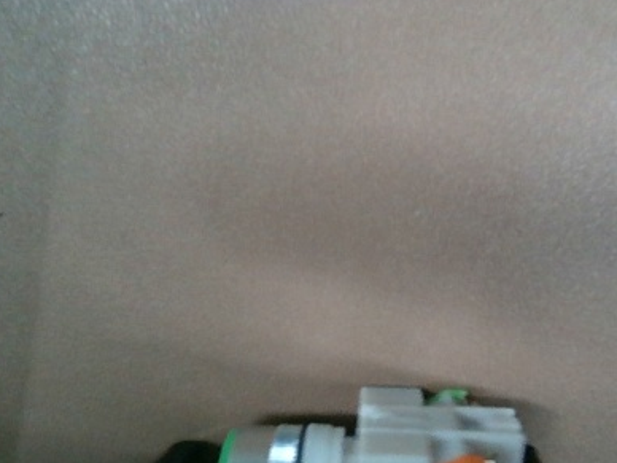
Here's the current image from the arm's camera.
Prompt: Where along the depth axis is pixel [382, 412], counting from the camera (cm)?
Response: roughly 12.5 cm

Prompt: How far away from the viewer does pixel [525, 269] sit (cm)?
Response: roughly 12.8 cm

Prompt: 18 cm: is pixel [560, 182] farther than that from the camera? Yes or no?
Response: no

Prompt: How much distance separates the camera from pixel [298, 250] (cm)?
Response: roughly 13.2 cm

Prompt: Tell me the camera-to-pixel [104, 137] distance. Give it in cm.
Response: roughly 13.2 cm

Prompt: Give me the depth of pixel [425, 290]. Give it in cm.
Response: roughly 13.1 cm

